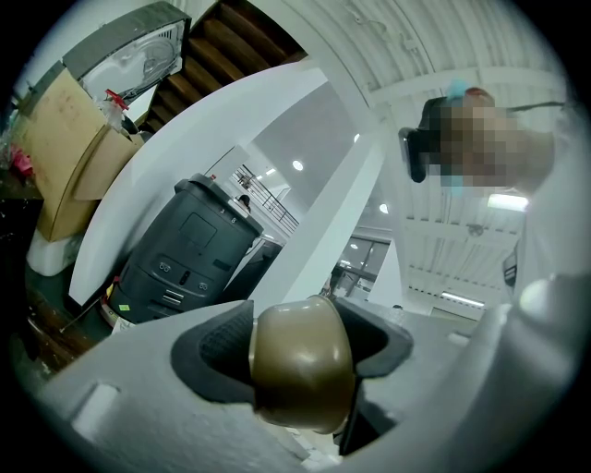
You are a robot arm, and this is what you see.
Input: distance from camera to the spot at (x=342, y=151)? Use m. Digits only.
Output: 3.63
Input: need distance the spot at (x=223, y=221) to the spot at (x=336, y=356)
Use m. Digits only.
Output: 0.75
Input: From the camera, how far is the spot at (x=223, y=221)? Use m. Digits only.
Output: 0.69
Input: Seen from the camera, which is farther off, the spot at (x=336, y=356) or the spot at (x=396, y=171)?
Output: spot at (x=396, y=171)
Input: distance camera the spot at (x=187, y=197)
Use m. Digits only.
Output: 0.57
Input: Between the spot at (x=254, y=157) and the spot at (x=341, y=150), what's closest to the camera?
Output: spot at (x=341, y=150)
